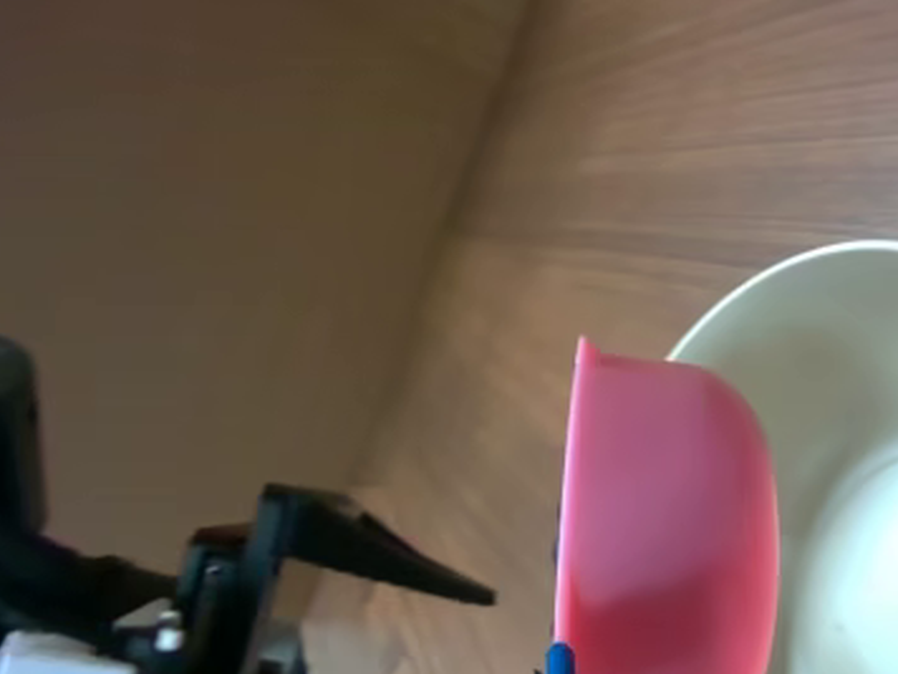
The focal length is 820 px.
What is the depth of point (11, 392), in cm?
24.2
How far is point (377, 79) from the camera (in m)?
0.821
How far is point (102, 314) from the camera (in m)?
0.792
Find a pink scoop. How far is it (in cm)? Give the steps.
Pixel: (667, 528)
Edge pixels: (561, 542), (775, 557)
Size in the image = √((775 − 561)² + (557 − 542)²) = 215 px
Physical size ≈ 3.5 cm
Depth = focal length × physical size ÷ size in the image = 820 × 3.5 ÷ 215 = 13.3 cm
